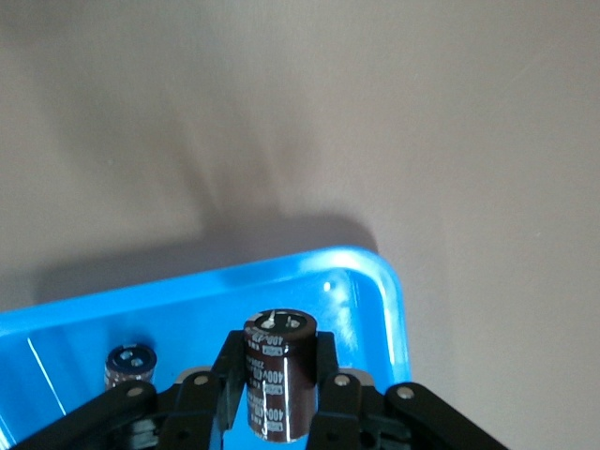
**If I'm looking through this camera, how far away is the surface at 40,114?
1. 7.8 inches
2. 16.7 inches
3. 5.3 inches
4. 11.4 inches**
1. 7.8 inches

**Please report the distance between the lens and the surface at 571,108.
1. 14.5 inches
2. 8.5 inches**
2. 8.5 inches

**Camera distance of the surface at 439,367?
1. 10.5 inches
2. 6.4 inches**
1. 10.5 inches

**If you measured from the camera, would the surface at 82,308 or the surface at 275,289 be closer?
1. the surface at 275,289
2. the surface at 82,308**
2. the surface at 82,308

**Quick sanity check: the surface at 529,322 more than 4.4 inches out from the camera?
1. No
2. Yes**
2. Yes

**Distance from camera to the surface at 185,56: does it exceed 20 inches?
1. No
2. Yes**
1. No

